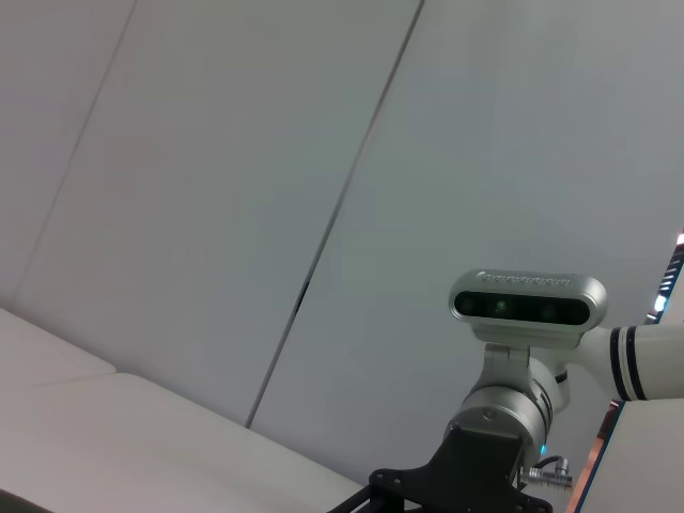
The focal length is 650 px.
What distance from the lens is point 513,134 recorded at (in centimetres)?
79.5

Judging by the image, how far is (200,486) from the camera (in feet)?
2.008

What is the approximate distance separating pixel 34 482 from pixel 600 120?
0.692 metres

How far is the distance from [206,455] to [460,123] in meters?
0.491

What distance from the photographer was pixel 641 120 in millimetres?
763

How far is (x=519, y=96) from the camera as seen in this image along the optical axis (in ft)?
2.611

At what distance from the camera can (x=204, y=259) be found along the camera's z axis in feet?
2.867

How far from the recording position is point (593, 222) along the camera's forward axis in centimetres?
77.0

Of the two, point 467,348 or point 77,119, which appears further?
point 77,119

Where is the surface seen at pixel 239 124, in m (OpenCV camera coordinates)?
(-0.128, -0.183, 0.875)

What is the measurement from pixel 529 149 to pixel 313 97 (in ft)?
0.924

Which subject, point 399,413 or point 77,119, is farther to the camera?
point 77,119

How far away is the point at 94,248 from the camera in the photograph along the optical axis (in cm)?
90.9

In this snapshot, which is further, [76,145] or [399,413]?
[76,145]

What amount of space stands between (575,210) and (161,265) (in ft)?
1.756

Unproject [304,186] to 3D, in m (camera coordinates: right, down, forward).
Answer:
(-0.041, -0.097, 0.850)

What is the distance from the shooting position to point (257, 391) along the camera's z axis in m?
0.849

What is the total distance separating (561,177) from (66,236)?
663 mm

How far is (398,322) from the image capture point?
815mm

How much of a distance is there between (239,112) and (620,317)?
0.541m

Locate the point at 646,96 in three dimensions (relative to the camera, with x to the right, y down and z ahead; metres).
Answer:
(0.360, -0.191, 0.764)
